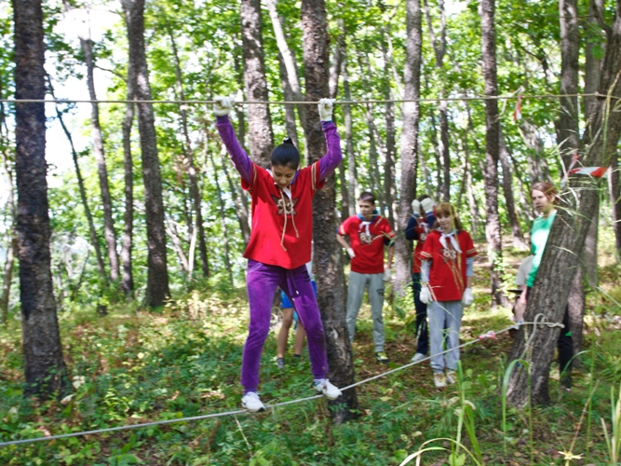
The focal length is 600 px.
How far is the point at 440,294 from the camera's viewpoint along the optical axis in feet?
20.7

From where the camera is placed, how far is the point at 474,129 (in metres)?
30.5

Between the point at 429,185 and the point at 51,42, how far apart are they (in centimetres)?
1839

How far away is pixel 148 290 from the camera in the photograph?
465 inches

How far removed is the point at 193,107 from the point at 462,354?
60.1ft

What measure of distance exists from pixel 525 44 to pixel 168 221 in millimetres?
18707

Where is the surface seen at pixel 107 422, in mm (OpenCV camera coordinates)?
(-1966, 1835, 5774)

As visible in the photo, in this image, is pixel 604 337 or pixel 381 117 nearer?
pixel 604 337

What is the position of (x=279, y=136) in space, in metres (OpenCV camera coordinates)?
(-1.30, -4.06, 25.17)

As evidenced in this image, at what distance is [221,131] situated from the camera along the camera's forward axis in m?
4.20

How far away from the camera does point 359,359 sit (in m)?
7.43

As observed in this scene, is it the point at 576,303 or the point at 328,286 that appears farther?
the point at 576,303

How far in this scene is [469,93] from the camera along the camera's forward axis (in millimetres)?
24218

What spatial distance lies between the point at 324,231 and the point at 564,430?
263cm

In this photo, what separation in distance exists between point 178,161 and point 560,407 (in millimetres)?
18714

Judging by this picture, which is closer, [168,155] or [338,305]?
[338,305]

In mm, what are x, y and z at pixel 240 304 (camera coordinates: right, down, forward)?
(-1308, 1333, 11189)

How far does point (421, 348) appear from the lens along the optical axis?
7286mm

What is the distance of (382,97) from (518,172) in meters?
9.95

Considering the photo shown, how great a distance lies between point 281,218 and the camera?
4427 mm

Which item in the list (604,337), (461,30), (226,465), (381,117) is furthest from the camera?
(381,117)

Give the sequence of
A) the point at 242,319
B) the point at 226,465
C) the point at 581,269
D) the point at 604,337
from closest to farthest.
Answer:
1. the point at 226,465
2. the point at 581,269
3. the point at 604,337
4. the point at 242,319

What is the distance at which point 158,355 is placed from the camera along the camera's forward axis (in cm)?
760
